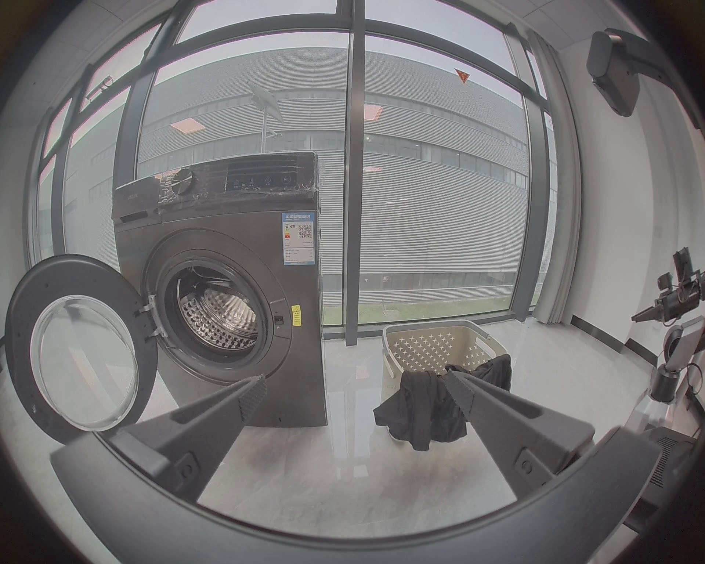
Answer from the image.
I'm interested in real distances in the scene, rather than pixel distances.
distance from point (369,445) to point (393,240) is roughly 101.8 centimetres
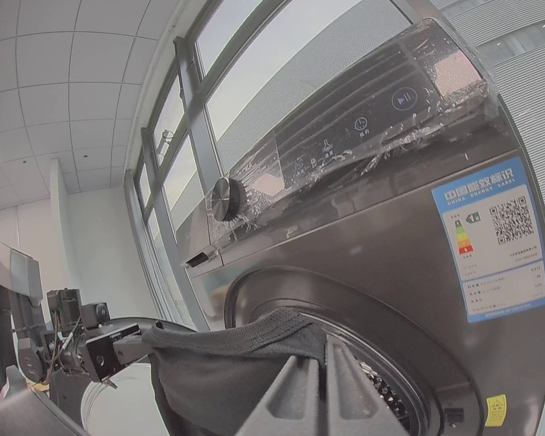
distance from point (436,132) to point (185,61) is roughly 237.0 centimetres
